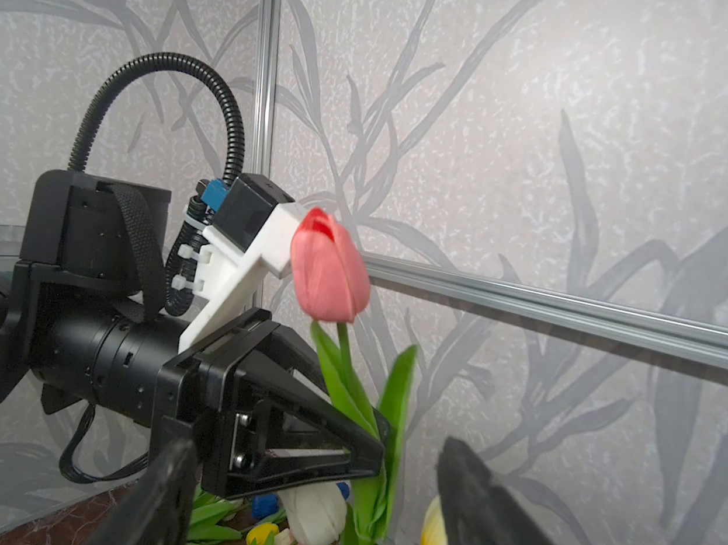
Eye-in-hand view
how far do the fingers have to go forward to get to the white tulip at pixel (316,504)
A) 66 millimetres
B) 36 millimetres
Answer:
A
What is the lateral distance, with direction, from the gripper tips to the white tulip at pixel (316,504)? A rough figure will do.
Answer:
right by 4 millimetres
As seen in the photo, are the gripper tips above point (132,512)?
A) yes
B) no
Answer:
A
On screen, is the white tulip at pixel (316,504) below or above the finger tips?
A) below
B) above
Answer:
A
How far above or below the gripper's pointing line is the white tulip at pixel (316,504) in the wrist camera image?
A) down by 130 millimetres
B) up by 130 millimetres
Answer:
A
